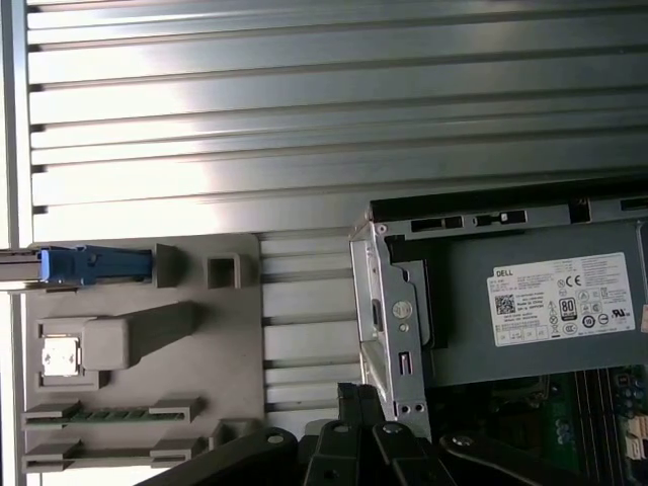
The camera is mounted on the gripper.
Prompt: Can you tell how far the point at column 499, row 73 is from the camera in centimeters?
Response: 38.0 cm

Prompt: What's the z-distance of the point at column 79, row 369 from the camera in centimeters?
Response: 35.5 cm

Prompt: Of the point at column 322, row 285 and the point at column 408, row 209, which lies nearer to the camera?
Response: the point at column 408, row 209

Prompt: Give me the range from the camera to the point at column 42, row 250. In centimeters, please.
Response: 21.1 cm

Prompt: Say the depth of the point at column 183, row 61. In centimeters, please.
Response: 38.3 cm

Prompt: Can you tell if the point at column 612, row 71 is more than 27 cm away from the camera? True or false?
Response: true

